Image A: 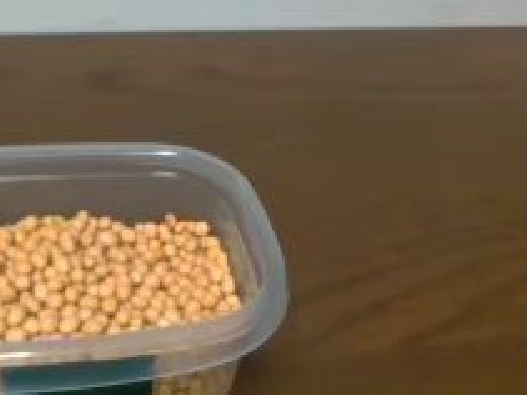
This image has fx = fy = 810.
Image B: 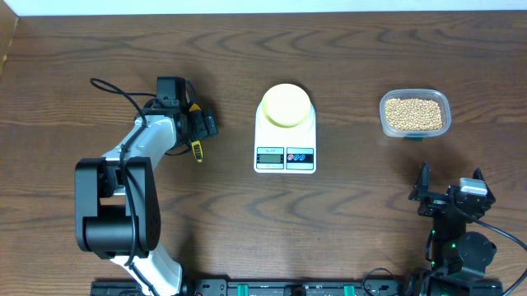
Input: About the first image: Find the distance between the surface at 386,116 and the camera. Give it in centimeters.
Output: 53.1
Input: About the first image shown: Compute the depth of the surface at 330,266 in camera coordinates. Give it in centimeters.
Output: 39.6
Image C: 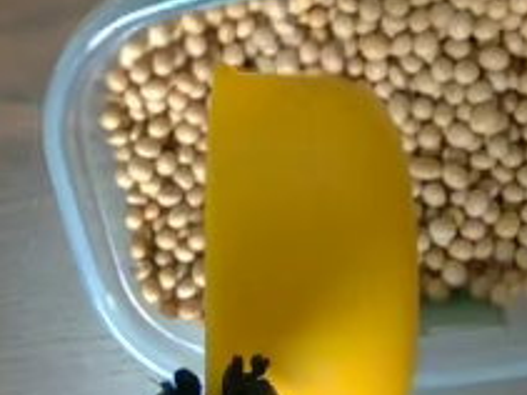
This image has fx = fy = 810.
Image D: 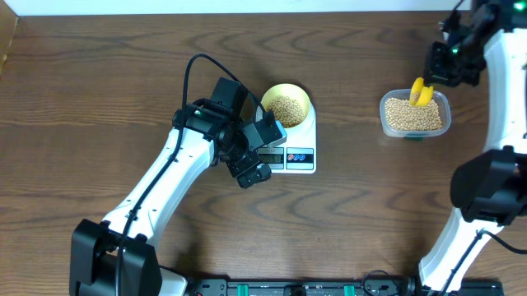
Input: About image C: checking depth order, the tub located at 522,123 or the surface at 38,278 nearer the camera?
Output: tub located at 522,123
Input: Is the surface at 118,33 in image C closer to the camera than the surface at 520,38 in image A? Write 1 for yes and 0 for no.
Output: 1
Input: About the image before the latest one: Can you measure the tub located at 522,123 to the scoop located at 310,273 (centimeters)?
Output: 13.7
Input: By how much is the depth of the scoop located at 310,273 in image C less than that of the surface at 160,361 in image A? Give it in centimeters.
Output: 13.4
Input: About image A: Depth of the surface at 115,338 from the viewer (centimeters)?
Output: 24.1
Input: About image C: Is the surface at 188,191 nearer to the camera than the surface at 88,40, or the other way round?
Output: surface at 88,40
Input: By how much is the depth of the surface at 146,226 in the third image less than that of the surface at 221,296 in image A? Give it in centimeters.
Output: 4.5
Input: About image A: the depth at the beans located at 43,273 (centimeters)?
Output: 27.7
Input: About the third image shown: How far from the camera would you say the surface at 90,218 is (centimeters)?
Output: 22.0
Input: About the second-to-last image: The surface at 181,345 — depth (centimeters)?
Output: 23.5
